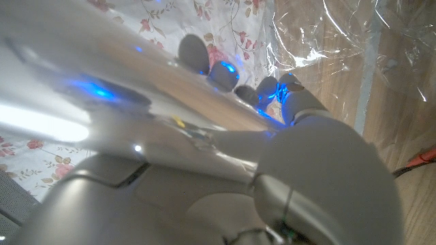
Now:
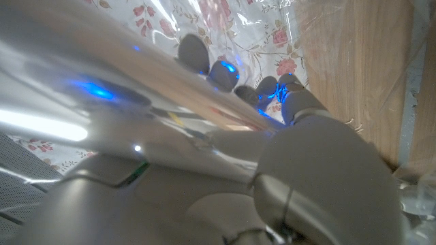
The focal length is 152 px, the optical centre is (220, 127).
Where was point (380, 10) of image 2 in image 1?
[337, 103]
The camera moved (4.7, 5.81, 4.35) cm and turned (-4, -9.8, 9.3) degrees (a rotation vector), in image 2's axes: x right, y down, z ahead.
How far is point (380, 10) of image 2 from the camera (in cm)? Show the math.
In image 1: (337, 103)
Lens distortion: small, but non-square pixels can throw off triangulation
Depth ≈ 25.7 cm
